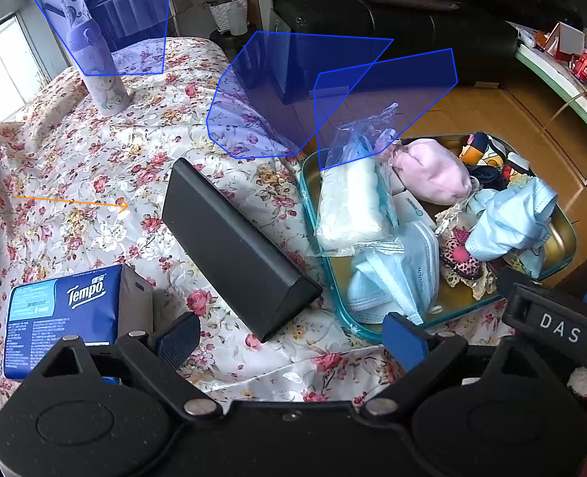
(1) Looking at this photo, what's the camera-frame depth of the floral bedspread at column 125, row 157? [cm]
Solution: about 36.6 centimetres
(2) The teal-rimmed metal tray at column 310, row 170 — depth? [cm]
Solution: about 30.8 centimetres
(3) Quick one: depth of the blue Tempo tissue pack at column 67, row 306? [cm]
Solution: about 19.2 centimetres
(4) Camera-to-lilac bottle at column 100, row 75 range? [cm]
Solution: about 37.6 centimetres
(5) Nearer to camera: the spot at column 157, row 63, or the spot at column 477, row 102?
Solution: the spot at column 157, row 63
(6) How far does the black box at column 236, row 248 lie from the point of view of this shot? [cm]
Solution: about 21.9 centimetres
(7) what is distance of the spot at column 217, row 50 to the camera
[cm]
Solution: about 56.2 centimetres
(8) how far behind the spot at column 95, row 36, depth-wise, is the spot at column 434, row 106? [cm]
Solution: about 67.1 centimetres
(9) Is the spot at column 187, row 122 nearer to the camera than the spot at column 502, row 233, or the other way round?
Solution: the spot at column 502, row 233
